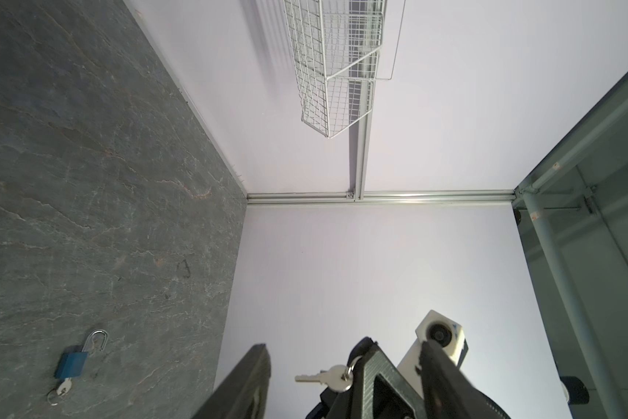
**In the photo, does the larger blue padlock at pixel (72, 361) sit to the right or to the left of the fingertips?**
Left

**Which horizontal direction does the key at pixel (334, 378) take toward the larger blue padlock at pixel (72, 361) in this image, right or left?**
Left

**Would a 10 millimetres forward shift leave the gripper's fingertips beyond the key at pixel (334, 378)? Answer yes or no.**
No

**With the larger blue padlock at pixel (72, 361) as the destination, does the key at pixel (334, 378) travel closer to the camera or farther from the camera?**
Farther

